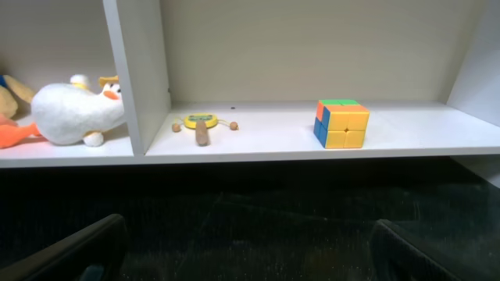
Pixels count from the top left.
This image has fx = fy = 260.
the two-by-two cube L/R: Right.
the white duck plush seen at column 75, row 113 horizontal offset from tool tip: Left: 21 cm.
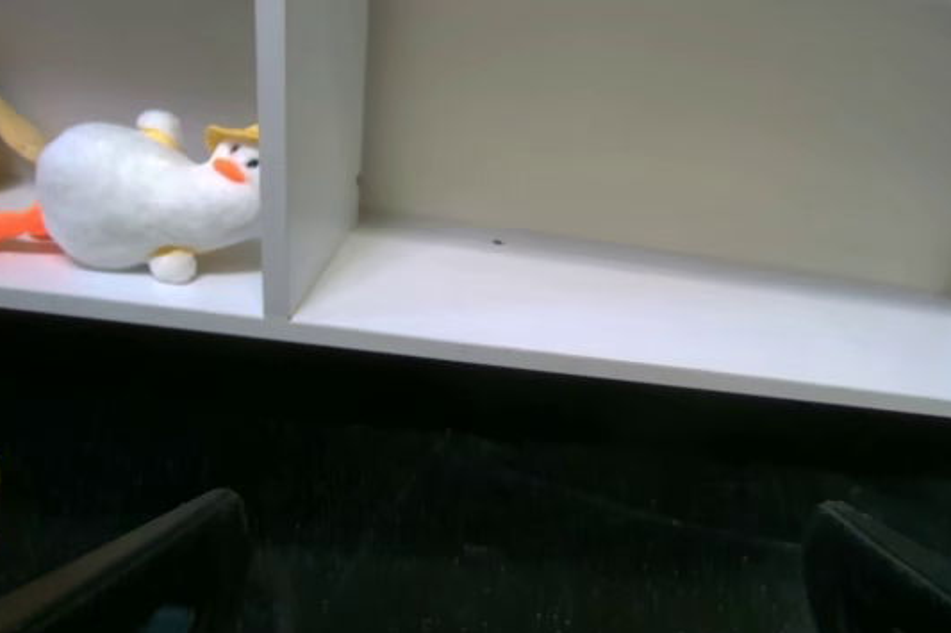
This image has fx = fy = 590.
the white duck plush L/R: Left.
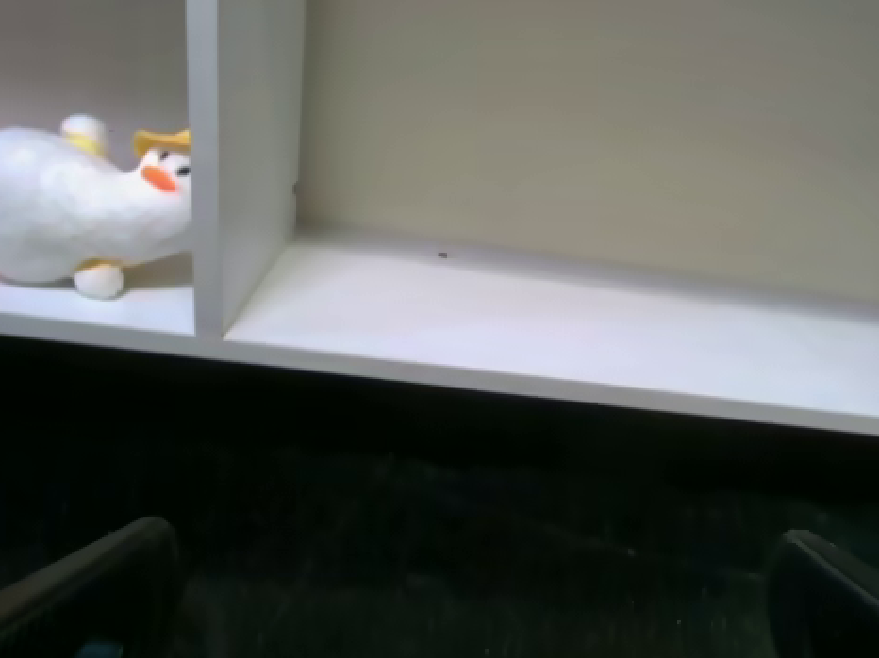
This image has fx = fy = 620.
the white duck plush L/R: Left.
